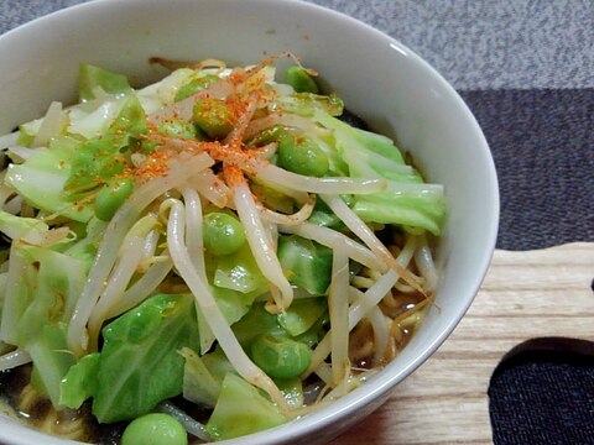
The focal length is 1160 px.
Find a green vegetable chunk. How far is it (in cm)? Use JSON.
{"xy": [144, 357], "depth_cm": 25.8}
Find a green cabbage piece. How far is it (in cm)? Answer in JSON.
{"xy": [396, 173], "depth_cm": 30.0}
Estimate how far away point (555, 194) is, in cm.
37.5
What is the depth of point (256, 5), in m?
0.319
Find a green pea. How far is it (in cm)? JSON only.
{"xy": [281, 356], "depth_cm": 25.8}
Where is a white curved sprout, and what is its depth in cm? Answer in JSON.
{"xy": [214, 308], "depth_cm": 25.3}
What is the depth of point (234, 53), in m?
0.331
